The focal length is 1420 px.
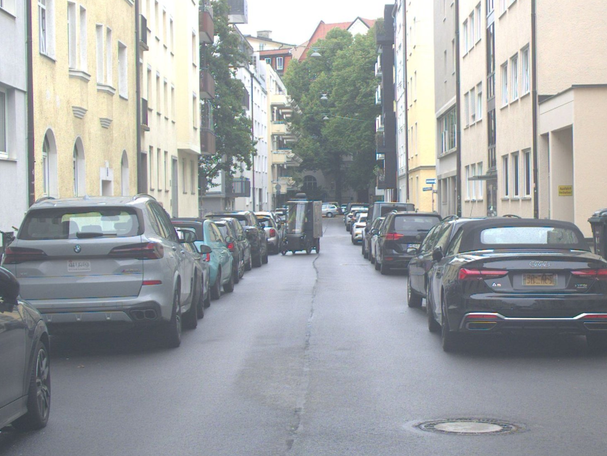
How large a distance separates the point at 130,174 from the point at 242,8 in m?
32.9

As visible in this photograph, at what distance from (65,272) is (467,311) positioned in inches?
173

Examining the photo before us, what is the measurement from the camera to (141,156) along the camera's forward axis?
44.9 meters

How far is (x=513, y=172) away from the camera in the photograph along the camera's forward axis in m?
43.8

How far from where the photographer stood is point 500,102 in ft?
156

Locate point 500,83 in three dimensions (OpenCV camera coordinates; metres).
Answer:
(6.60, -4.80, 47.61)

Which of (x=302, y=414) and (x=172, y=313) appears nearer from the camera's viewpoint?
(x=302, y=414)

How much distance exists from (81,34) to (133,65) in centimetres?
995

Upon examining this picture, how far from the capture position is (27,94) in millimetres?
28120

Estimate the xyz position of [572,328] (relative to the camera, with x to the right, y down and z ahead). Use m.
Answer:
(2.67, 0.99, 14.07)

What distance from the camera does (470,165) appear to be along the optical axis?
58.8 m

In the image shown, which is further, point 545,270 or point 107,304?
point 107,304

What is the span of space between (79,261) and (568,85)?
22.6 metres

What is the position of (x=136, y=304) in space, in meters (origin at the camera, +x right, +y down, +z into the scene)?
(-1.79, 0.81, 15.33)

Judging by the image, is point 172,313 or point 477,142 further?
point 477,142

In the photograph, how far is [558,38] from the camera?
35730mm

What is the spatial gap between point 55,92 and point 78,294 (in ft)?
53.5

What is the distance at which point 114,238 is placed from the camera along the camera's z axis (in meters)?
15.5

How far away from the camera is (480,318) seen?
45.6 ft

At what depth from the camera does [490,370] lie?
13371 millimetres

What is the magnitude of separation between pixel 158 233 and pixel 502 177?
30.4 m

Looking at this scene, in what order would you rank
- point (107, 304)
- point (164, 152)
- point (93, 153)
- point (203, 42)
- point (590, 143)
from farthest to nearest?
point (203, 42) → point (164, 152) → point (93, 153) → point (590, 143) → point (107, 304)

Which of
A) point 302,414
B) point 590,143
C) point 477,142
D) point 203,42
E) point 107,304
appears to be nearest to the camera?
point 302,414
